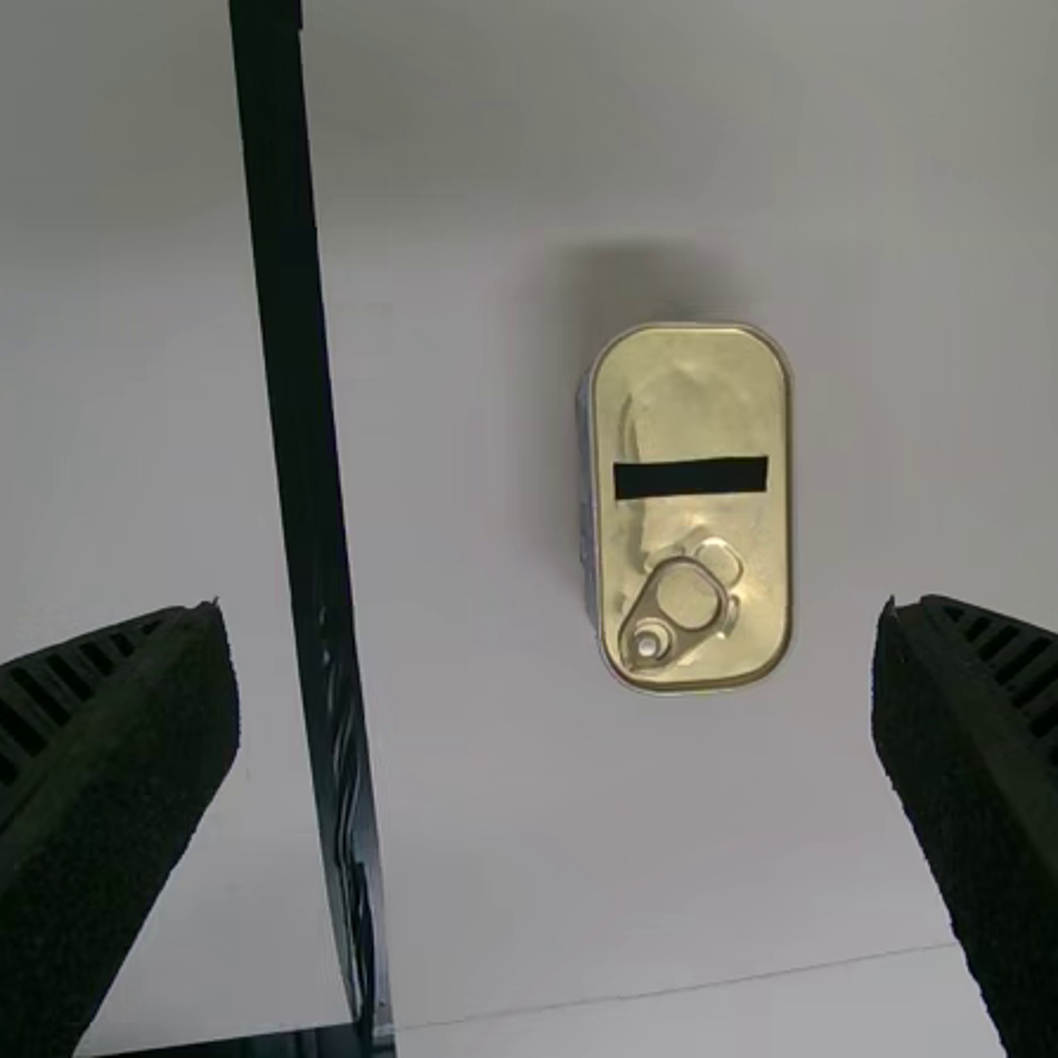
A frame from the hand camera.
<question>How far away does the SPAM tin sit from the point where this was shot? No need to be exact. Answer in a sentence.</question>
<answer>The camera sees the SPAM tin at a depth of 253mm.</answer>
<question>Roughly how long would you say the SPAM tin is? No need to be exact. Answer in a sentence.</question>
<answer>Based on the photo, the length of the SPAM tin is estimated at 100mm.</answer>
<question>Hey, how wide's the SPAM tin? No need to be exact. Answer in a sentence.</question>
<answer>The SPAM tin has a width of 58mm.</answer>
